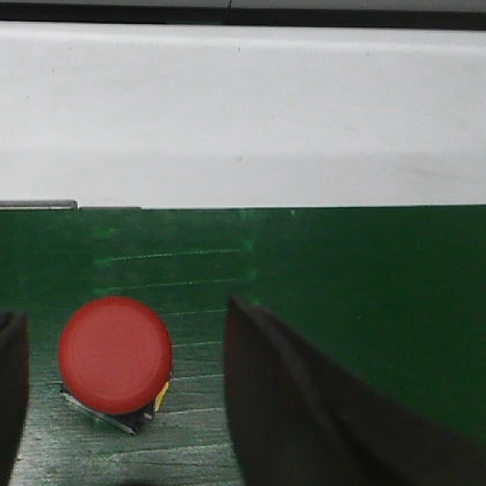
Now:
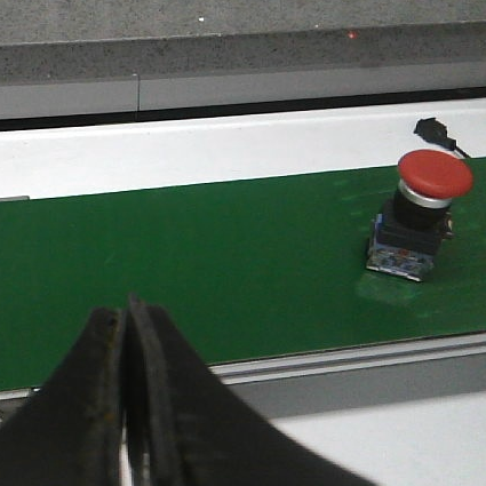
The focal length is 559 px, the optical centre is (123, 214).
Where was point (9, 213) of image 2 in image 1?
[48, 226]
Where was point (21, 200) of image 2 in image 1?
[64, 205]
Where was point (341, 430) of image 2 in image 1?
out of view
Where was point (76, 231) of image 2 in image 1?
[138, 270]
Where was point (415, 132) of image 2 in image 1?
out of view
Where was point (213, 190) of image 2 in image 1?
[337, 218]
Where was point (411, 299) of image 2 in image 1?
out of view
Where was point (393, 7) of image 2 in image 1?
out of view
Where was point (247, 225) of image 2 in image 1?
[381, 290]
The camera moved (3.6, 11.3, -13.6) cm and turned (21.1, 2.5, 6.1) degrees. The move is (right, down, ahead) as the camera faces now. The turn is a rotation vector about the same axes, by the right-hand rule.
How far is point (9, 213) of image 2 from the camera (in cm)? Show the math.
In image 1: (48, 226)
Lens distortion: small
With the camera's turn undone = (48, 226) rotated by (-21.1, -2.5, -6.1) degrees = (29, 455)
Parallax in y = 455 - 213 = 242 px
Pixels from centre = 455 - 214 = 241 px
Depth = (focal length · move down - pixels from centre · move ahead) / parallax = (559 · 11.3 - 241 · (-13.6)) / 242 = (6316.7 - (-3277.6)) / 242 = 9594.3 / 242 = 39.6 cm
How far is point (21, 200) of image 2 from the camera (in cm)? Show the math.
In image 1: (64, 205)
Lens distortion: small
With the camera's turn undone = (64, 205) rotated by (-21.1, -2.5, -6.1) degrees = (45, 428)
Parallax in y = 428 - 200 = 228 px
Pixels from centre = 428 - 214 = 214 px
Depth = (focal length · move down - pixels from centre · move ahead) / parallax = (559 · 11.3 - 214 · (-13.6)) / 228 = (6316.7 - (-2910.4)) / 228 = 9227.1 / 228 = 40.5 cm
